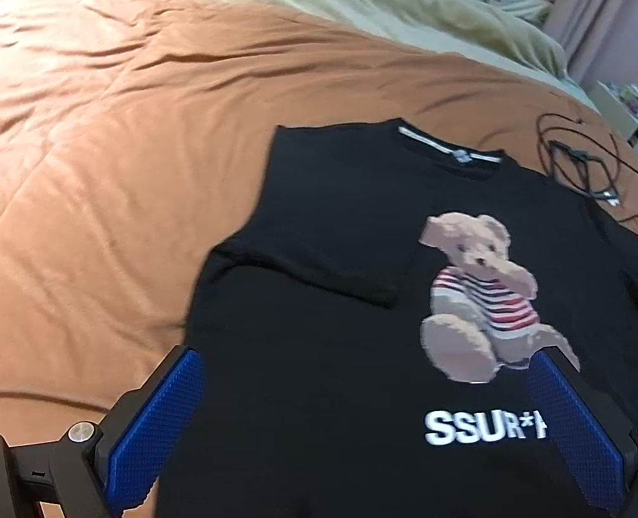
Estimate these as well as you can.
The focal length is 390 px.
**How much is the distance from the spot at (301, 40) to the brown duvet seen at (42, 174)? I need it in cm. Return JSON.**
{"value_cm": 47.5}

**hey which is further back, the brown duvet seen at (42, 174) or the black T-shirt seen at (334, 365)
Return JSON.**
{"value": "brown duvet"}

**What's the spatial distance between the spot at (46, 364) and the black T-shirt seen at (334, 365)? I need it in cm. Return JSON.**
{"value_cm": 23.0}

